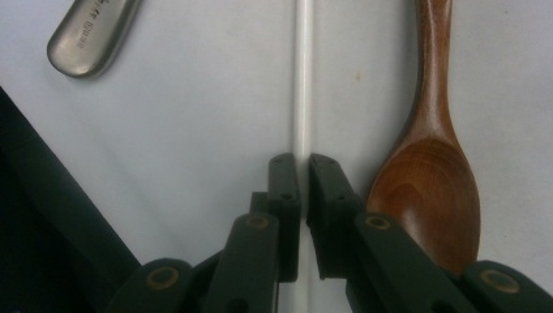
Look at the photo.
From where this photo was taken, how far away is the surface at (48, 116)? 4.1 inches
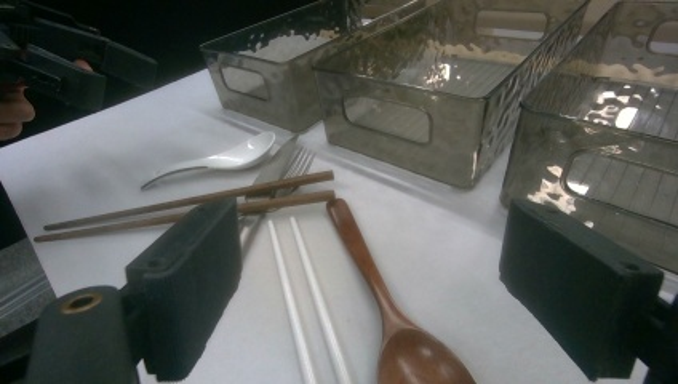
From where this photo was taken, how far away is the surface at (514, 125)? 11.4 inches
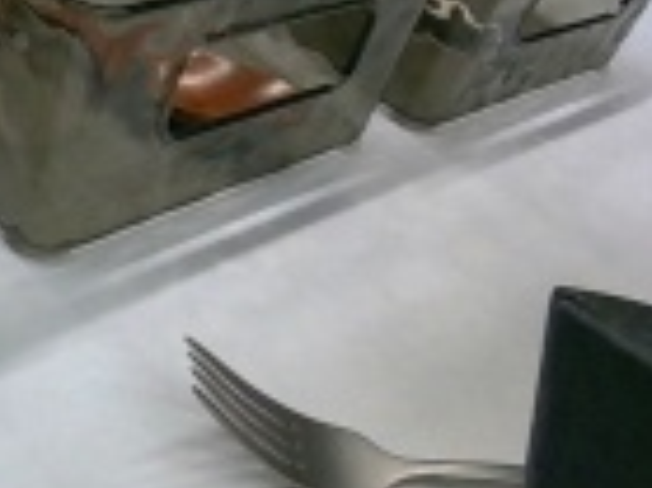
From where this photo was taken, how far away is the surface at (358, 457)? 9.8 inches
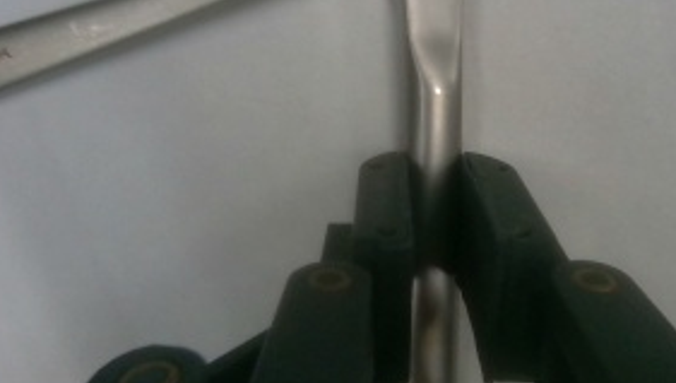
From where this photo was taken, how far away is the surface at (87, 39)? 4.4 inches
